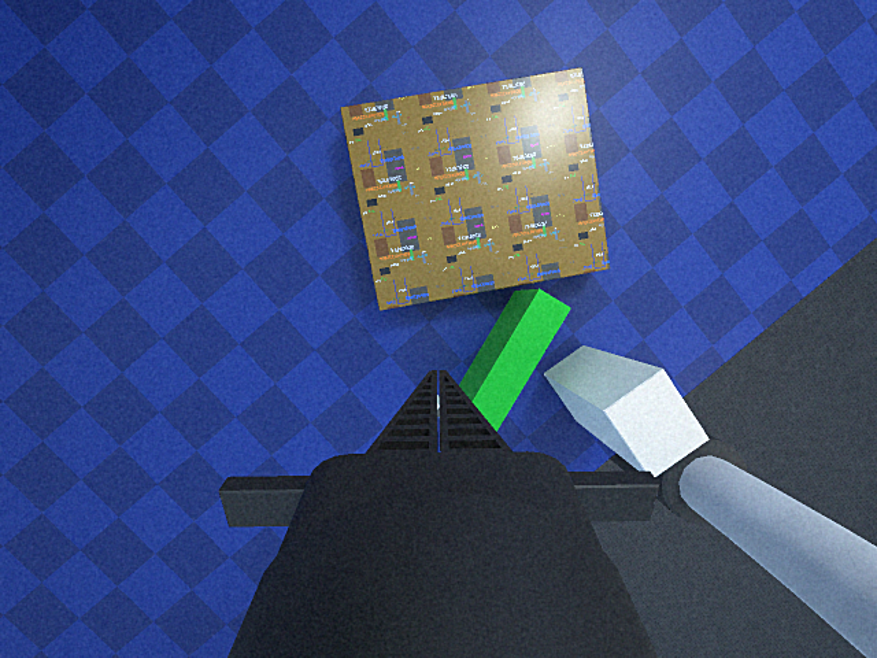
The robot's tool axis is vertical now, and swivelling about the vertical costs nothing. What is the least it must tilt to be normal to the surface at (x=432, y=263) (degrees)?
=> 0
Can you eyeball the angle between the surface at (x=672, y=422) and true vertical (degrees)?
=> 90
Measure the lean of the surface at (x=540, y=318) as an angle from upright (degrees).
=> 90
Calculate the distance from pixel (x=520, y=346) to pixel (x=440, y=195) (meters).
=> 0.15
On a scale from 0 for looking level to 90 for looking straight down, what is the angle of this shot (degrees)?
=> 85
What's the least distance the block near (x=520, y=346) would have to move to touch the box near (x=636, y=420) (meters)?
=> 0.04
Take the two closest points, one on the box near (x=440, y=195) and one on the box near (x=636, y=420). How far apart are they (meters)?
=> 0.07
